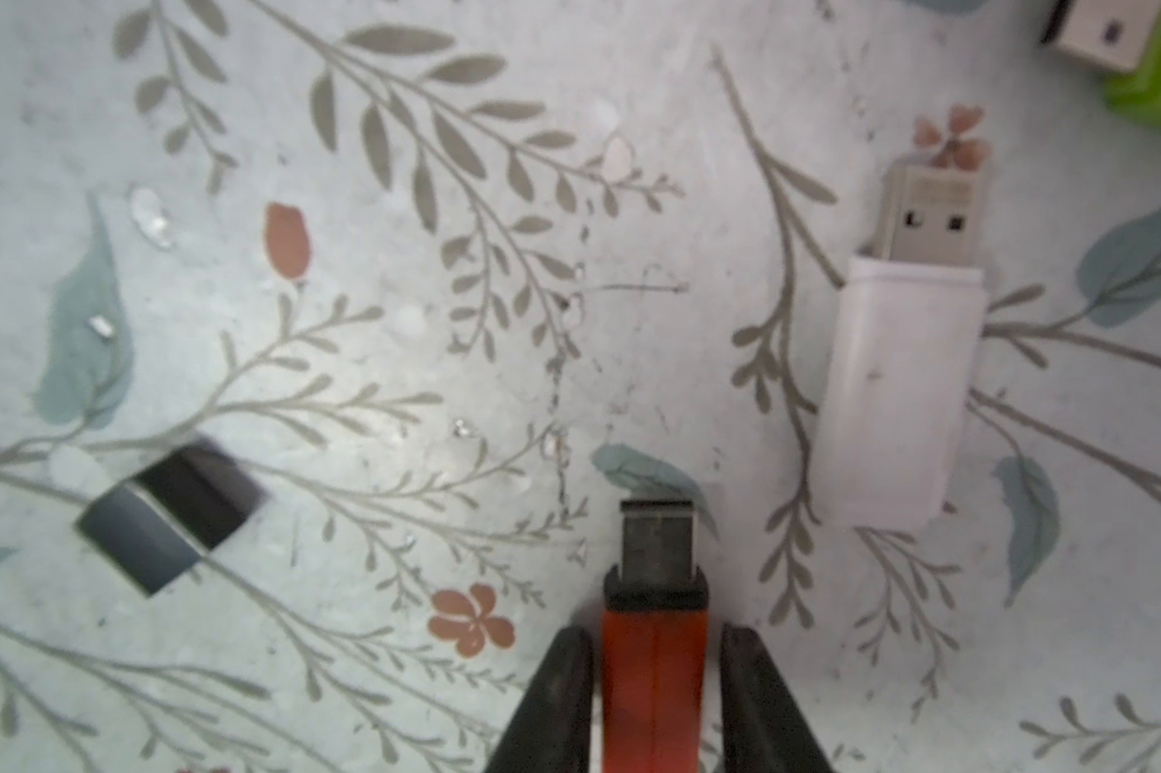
- Pushing it away from the image centre, which direction does the uncapped white plastic USB drive near (895, 395) go: left or right?
= right
- Poking the uncapped white plastic USB drive near (895, 395) so it moves away from the image's vertical centre line: right or left side?
= left
- If rows were numbered upward starting from the bottom edge, which of the uncapped white plastic USB drive near (895, 395) or the red-bodied USB drive near (655, 712) would be in a higher-numbered row?
= the uncapped white plastic USB drive
